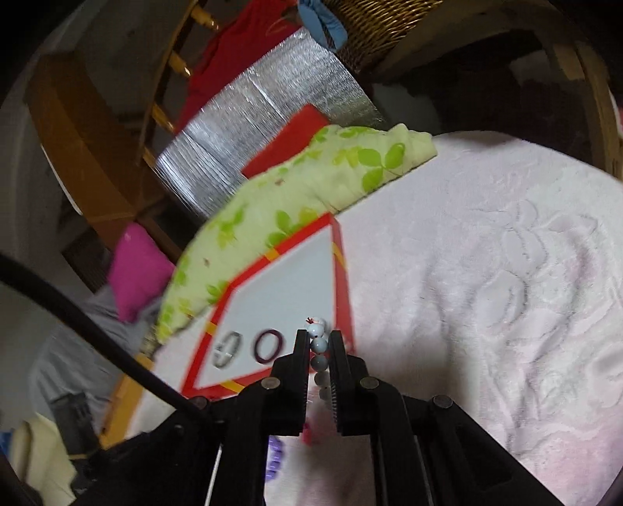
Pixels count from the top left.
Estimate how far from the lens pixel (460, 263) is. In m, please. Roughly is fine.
0.19 m
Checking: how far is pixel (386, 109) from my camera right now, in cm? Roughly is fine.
76 cm
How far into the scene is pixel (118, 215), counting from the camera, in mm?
861 mm
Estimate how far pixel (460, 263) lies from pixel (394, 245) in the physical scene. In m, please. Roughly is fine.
0.09 m
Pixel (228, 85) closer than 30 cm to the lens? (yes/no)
no
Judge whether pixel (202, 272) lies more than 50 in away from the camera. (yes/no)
no
